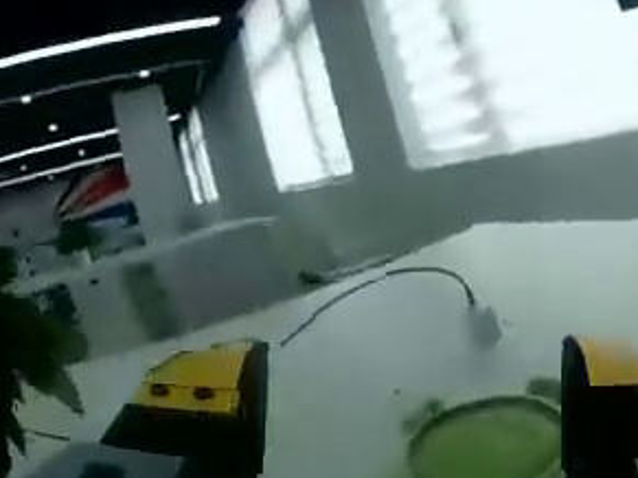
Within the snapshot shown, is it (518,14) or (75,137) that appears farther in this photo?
(75,137)

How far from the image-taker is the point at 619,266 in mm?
642

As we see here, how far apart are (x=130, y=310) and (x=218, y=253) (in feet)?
4.78

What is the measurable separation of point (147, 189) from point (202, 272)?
377.1 centimetres

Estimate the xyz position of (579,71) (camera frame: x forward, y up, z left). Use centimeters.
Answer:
(127.8, 53.6, -85.4)

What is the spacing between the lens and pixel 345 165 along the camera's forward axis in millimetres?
3022

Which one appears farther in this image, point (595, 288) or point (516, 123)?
point (516, 123)

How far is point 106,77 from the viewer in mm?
4602

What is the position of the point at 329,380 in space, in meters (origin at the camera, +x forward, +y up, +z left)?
(0.627, -0.197, -0.010)

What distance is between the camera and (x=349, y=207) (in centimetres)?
309.0

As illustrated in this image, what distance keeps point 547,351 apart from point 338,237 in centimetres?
290.2

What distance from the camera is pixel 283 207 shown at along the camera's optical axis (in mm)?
4292

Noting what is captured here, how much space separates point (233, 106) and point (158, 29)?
4.908ft

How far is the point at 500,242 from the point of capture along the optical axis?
1047 millimetres

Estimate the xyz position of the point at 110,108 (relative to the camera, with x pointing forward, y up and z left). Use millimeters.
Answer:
(5160, 1465, 2622)

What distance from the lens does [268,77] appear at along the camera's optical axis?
12.772 feet

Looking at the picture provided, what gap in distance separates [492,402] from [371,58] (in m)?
2.23

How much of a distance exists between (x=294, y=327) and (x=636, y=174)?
1.13 meters

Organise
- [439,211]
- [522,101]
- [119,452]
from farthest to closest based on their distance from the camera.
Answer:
[439,211], [522,101], [119,452]

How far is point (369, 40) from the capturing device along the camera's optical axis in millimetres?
2314

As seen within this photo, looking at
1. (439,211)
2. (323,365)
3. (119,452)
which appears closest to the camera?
(119,452)

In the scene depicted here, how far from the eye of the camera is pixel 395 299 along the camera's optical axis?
89.2 centimetres

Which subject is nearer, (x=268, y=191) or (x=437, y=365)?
(x=437, y=365)
